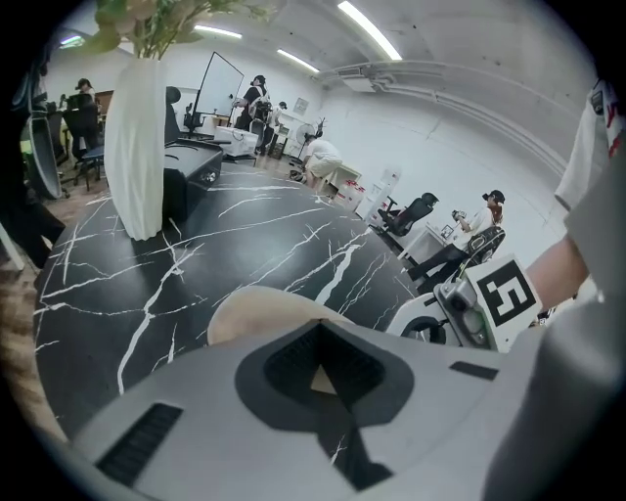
[request] Quick one: depth of the point at (x=207, y=250)?
[reply] approximately 0.18 m
[request] Guess how far the point at (x=250, y=241) is from the lens.
[reply] approximately 0.23 m
[request] Need depth of the point at (x=438, y=161) from the camera.
[reply] approximately 1.98 m
[request] Could you estimate how far the point at (x=404, y=227) is from the camera?
[reply] approximately 2.21 m
[request] I need to know which of the point at (x=422, y=311) and the point at (x=424, y=204) is farther from the camera.
[reply] the point at (x=424, y=204)
[request] Estimate how far from the lens the point at (x=289, y=164) is.
[reply] approximately 4.24 m
